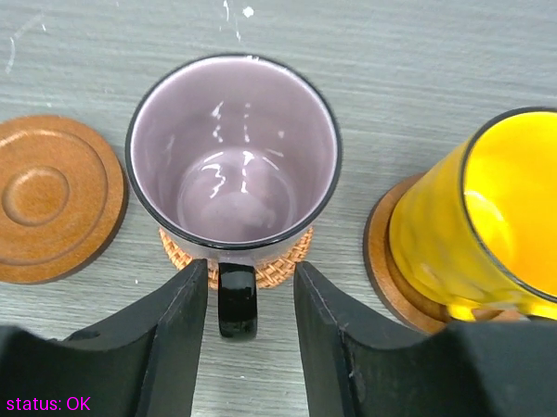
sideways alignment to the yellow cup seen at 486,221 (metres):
right 0.14
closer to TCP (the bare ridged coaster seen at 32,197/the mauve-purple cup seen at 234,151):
mauve-purple cup
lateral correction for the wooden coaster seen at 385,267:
right
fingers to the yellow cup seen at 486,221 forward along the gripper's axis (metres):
0.06
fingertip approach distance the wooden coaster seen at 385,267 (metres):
0.04
